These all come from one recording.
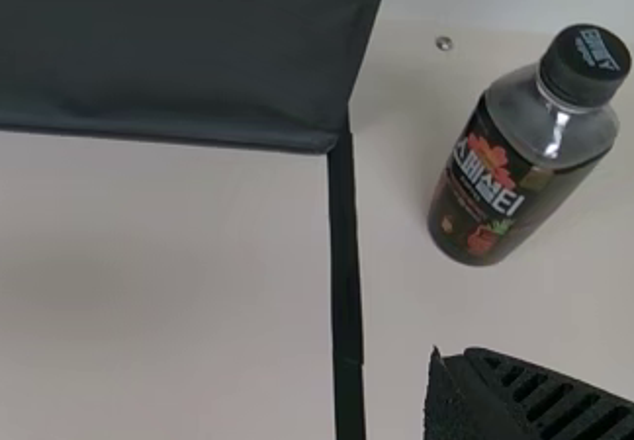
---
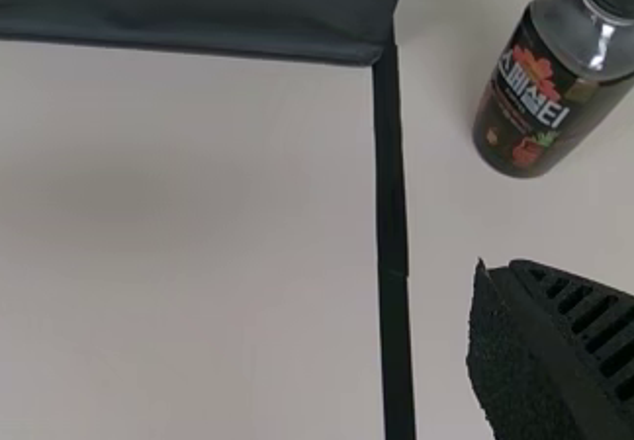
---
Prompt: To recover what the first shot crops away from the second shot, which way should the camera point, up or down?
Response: Down.

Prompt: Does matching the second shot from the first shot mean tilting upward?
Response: No.

